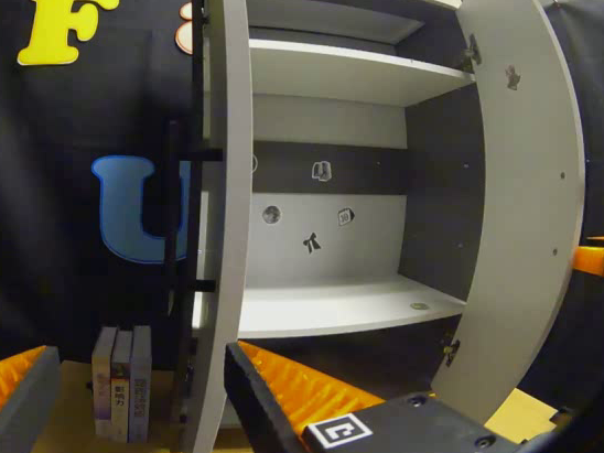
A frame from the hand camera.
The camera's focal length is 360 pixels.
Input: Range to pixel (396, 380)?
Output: The depth is 68.0 centimeters.
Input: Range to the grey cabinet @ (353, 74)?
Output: The depth is 58.2 centimeters.
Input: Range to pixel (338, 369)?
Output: The depth is 73.6 centimeters.
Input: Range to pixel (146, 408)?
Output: The depth is 52.0 centimeters.
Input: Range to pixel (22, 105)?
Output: The depth is 61.7 centimeters.
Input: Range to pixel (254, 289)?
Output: The depth is 69.4 centimeters.
